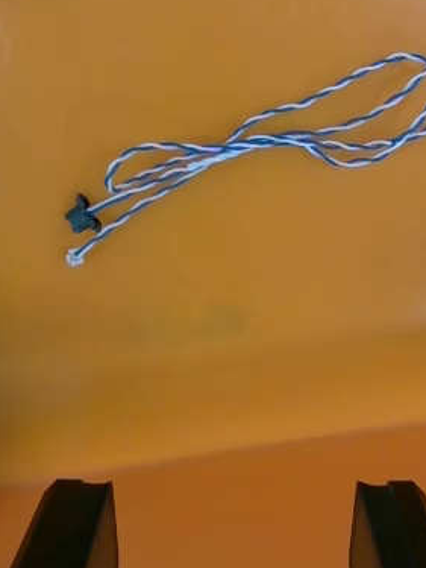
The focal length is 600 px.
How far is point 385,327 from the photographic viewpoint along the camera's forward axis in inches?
9.83

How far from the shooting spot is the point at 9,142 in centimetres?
21.6

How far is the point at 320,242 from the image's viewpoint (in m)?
0.233

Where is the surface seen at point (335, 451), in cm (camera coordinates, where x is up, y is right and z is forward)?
(-7.2, 5.4, 27.0)

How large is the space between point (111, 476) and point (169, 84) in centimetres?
17.3

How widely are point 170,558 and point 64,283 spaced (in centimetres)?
11.1

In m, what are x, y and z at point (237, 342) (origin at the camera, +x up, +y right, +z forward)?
(-0.023, 0.010, 0.252)

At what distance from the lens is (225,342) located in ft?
0.826

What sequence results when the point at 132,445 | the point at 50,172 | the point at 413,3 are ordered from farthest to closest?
1. the point at 132,445
2. the point at 50,172
3. the point at 413,3

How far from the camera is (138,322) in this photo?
9.75 inches

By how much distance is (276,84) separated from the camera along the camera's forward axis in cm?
20.7

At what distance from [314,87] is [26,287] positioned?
135 mm

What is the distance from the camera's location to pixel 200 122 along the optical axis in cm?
21.3

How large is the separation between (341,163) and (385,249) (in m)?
0.043

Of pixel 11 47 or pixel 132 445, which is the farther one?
pixel 132 445

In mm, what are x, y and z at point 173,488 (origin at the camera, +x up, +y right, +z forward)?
(-86, -16, 268)

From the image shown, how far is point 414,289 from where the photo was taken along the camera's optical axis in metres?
0.242

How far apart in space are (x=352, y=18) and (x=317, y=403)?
0.158m

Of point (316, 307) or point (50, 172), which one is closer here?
point (50, 172)

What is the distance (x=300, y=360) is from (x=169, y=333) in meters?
0.056

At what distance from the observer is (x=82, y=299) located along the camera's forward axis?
243 mm

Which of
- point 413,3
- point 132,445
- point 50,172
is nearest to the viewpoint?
point 413,3

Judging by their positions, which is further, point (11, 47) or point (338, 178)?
point (338, 178)
